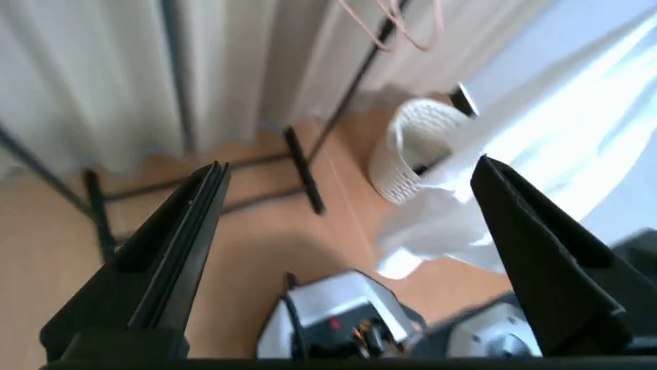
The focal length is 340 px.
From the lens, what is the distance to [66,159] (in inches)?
43.27

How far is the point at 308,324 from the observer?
3.163ft

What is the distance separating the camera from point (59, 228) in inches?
43.40

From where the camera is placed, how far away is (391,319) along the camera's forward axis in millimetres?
1034

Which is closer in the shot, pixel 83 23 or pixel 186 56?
pixel 83 23

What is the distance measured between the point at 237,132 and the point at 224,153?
10.9 cm

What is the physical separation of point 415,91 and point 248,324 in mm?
1305

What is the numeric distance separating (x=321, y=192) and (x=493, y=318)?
3.414 feet

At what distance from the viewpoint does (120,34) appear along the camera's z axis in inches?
28.90

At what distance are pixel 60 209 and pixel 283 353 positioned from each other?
2.938 feet

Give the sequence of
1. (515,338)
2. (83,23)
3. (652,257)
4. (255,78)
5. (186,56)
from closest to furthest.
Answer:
1. (515,338)
2. (652,257)
3. (83,23)
4. (186,56)
5. (255,78)

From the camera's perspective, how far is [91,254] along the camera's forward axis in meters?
1.10

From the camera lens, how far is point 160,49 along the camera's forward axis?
758 mm

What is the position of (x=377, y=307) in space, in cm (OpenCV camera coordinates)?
(16.1, 38.3, 103.8)

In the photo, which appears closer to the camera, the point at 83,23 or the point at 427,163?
the point at 83,23

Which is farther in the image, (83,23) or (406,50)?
(406,50)

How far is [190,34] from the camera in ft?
2.45

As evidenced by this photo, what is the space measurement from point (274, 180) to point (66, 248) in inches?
29.01

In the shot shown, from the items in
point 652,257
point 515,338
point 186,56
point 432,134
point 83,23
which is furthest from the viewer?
point 432,134

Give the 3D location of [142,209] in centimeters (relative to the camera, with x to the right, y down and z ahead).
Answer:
(-65.3, 8.9, 119.3)

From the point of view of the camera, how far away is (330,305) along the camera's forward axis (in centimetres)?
100.1

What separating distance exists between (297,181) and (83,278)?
801 millimetres

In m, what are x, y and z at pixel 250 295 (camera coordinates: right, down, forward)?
(-0.263, 0.394, 1.187)
